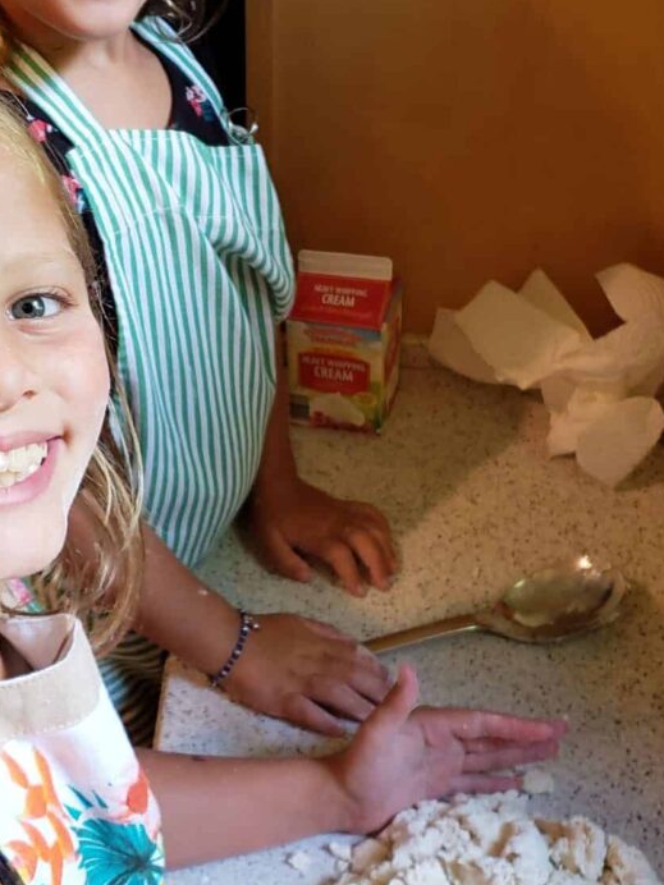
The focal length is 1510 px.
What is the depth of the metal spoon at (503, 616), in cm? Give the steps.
Edge pixels: (379, 656), (605, 568)
Physical span across the view ~ 16.2 cm
Span in pixels = sqrt((605 - 379)**2 + (656 - 568)**2) = 243 px
Depth = focal length * physical span / span in pixels = 1510 * 16.2 / 243 = 100.7 cm
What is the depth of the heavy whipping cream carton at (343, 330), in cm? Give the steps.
Edge pixels: (346, 253), (338, 430)
Physical span across the view ~ 13.7 cm
Span in pixels = sqrt((346 - 338)**2 + (430 - 253)**2) = 177 px
Depth = focal length * physical span / span in pixels = 1510 * 13.7 / 177 = 116.9 cm
